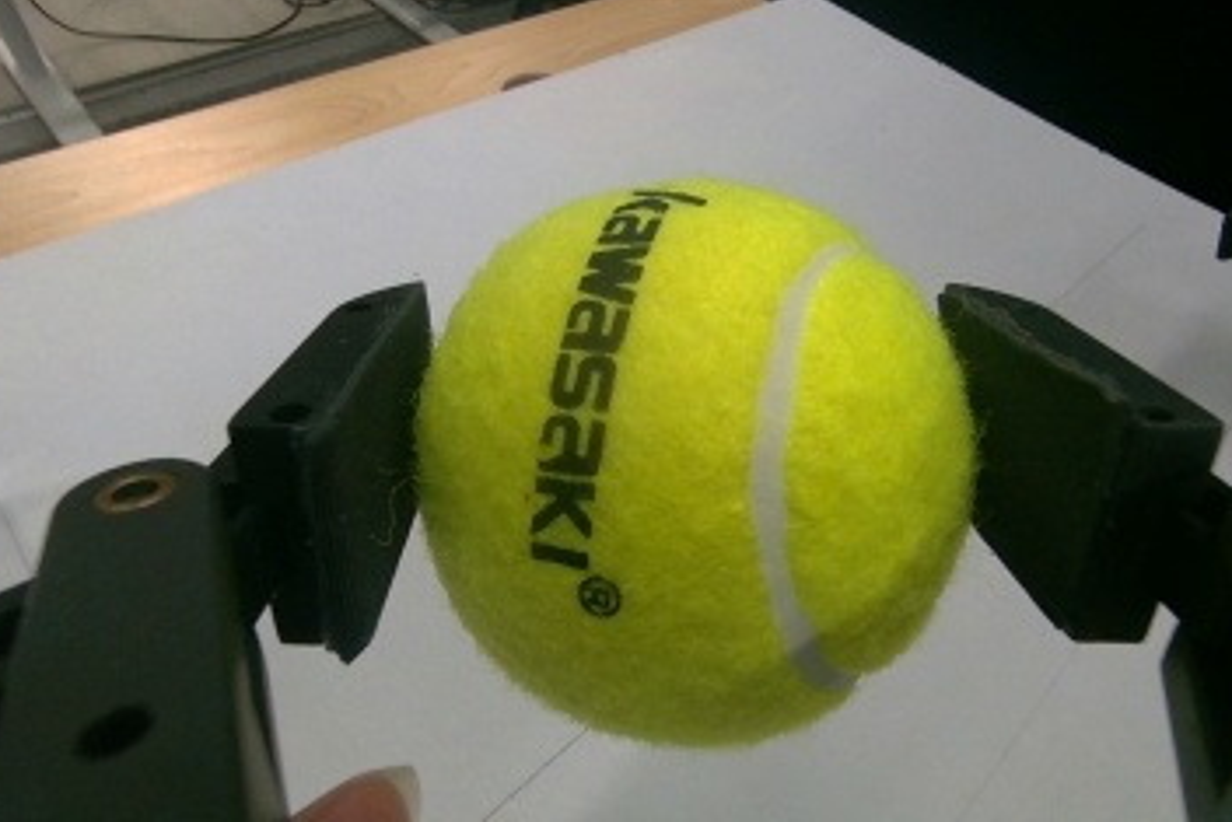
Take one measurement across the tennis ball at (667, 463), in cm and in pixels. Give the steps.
Physical span ≈ 6.6 cm
Edges: (421, 463), (974, 463)
Apparent span = 974 − 421 = 553 px
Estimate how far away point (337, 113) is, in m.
0.443
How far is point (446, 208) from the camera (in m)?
0.367
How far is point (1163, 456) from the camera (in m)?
0.076
